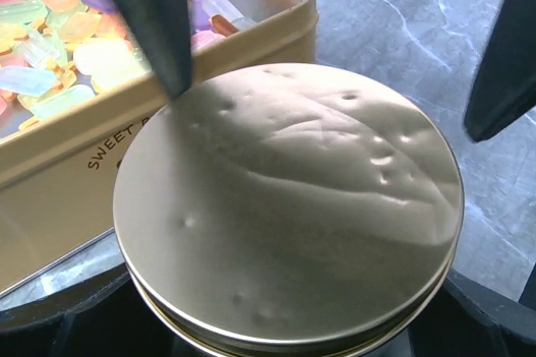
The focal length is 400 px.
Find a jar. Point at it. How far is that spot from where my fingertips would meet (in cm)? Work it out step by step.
Where the fingertips would meet: at (296, 251), depth ~ 14.9 cm
Jar: at (289, 203), depth ~ 8.7 cm
Forward = object depth - fingertip depth = 8.7 - 14.9 = -6.2 cm
Right of the fingertips ~ 0.1 cm
Down from the fingertips ~ -1.8 cm
Distance = sqrt(forward**2 + right**2 + down**2) = sqrt((-6.2)**2 + 0.1**2 + (-1.8)**2) = 6.5 cm
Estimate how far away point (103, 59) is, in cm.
20.1
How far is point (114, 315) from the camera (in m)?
0.090
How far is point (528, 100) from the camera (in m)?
0.102
